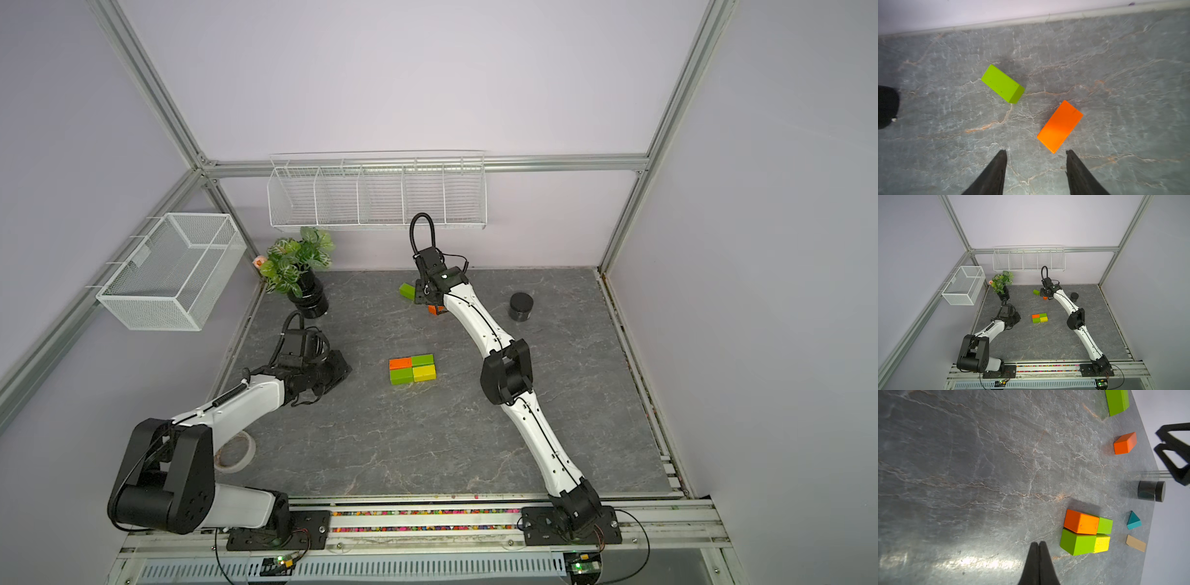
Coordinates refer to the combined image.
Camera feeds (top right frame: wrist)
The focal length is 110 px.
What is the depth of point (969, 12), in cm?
21.8
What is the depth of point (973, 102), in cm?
20.8
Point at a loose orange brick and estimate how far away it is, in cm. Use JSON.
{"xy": [1060, 125], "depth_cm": 14.2}
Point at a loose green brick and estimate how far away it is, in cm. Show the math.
Position in the image: (1002, 83)
Endpoints: (996, 93), (1008, 76)
Size in pixels = √((1008 - 996)² + (93 - 76)²) = 21 px
True size ≈ 3.0 cm
Distance from the camera = focal length · true size / size in pixels = 110 · 3.0 / 21 = 15.7 cm
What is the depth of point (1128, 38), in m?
0.172
